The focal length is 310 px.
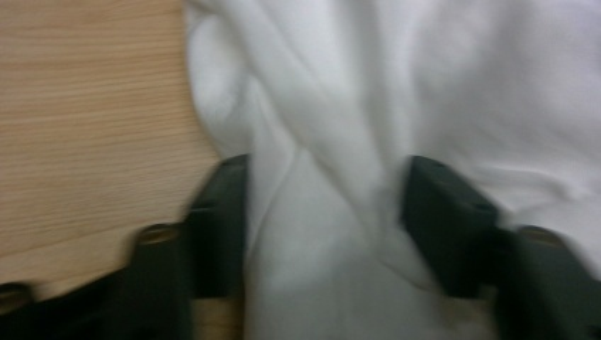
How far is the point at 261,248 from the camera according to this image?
0.321ft

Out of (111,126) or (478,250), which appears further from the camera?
(111,126)

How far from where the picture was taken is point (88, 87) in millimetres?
130

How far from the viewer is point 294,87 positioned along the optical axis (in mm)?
118

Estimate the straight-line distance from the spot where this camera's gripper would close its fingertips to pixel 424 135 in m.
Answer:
0.042

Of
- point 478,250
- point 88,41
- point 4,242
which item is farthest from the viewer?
point 88,41

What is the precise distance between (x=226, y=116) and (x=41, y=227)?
0.078m

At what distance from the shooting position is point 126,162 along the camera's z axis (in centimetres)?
12.2

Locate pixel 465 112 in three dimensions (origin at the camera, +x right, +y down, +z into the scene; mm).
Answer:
(63, -22, 117)

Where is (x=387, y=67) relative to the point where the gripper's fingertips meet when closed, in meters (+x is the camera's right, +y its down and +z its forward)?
(0.025, -0.048, 0.008)

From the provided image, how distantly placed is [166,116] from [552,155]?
0.154 metres

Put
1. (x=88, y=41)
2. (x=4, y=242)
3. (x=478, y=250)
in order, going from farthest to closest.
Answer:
1. (x=88, y=41)
2. (x=4, y=242)
3. (x=478, y=250)

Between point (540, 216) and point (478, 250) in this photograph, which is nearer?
point (478, 250)

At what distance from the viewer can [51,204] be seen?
11.4cm

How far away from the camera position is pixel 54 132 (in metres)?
0.122

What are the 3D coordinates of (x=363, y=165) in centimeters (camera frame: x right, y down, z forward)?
(2.2, -0.2, 10.6)

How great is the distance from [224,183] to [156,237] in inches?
0.85

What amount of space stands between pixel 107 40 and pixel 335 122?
114 mm

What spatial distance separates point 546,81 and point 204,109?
0.445 ft

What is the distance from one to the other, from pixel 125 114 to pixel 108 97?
0.012 metres

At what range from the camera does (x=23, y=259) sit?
4.19 inches

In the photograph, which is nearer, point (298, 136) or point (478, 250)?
point (478, 250)

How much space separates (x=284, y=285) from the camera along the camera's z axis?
3.76 inches

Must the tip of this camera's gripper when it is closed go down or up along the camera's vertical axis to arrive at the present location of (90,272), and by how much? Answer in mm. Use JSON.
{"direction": "down", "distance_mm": 29}

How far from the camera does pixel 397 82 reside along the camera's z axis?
119 millimetres

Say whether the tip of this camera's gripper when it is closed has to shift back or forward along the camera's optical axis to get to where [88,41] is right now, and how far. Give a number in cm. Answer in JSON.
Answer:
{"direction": "forward", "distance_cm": 2.6}

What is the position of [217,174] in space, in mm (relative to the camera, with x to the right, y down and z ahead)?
(-23, 1, 87)
